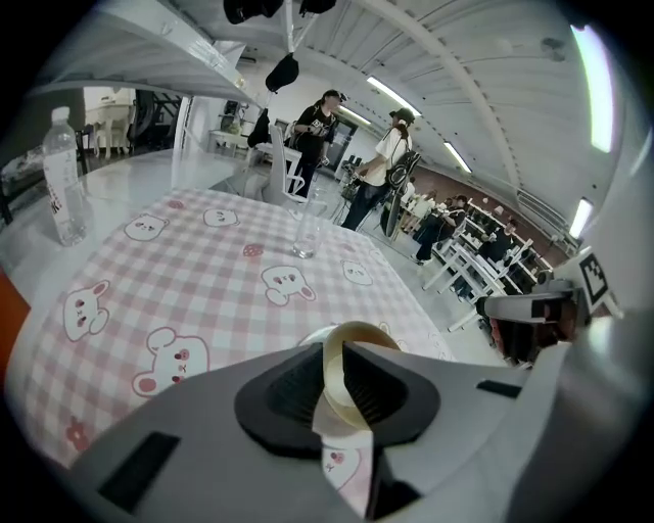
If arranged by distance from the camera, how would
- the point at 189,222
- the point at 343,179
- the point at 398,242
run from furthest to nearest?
the point at 343,179
the point at 398,242
the point at 189,222

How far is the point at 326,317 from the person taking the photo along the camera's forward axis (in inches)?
9.20

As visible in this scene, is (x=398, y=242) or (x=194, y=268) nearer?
(x=194, y=268)

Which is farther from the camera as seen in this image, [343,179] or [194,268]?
[343,179]

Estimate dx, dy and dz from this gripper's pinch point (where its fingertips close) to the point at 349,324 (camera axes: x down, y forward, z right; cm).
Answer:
(1.8, 6.6, 1.6)

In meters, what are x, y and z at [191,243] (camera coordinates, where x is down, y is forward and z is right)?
(-0.037, 0.213, -0.240)

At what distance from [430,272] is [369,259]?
3.058 m

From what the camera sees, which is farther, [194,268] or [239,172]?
[239,172]

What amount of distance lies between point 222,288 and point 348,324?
178 millimetres

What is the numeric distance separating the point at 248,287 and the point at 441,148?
5.603 metres

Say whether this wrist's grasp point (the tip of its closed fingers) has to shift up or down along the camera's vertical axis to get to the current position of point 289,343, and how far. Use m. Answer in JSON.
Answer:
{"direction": "down", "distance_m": 0.047}

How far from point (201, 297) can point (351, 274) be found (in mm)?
283

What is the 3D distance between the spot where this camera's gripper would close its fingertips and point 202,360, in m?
0.149

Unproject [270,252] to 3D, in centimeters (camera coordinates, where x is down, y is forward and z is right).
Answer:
(-2.3, 28.5, -11.5)

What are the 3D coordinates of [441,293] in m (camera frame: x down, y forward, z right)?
(0.500, 2.285, 1.928)

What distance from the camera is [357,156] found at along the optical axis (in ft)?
15.129

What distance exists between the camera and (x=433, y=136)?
9.590 ft

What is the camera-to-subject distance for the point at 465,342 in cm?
152.6

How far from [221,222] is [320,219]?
21.7cm

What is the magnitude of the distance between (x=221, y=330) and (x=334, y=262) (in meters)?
0.261

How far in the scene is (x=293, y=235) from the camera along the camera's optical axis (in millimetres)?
363

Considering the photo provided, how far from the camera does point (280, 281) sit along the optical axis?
247mm

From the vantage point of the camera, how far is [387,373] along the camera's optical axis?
0.057 m

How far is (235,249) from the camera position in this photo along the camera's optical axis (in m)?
0.252

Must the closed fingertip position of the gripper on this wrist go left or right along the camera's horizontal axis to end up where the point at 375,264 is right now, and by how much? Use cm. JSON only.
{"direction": "right", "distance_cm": 12.4}

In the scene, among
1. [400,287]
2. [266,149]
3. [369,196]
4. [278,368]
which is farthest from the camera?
[369,196]

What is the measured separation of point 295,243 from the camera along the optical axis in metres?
0.310
